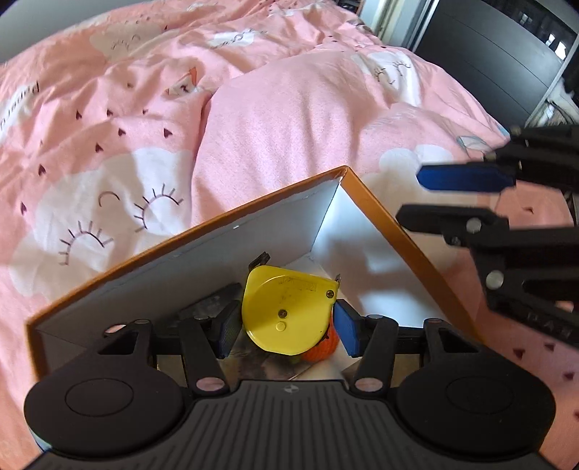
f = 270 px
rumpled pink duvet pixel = <290, 109>
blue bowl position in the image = Can't see any blue bowl
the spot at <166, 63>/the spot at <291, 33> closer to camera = The spot at <166, 63>
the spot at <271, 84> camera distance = 24.0 cm
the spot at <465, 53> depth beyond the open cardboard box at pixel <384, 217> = 85.1 cm
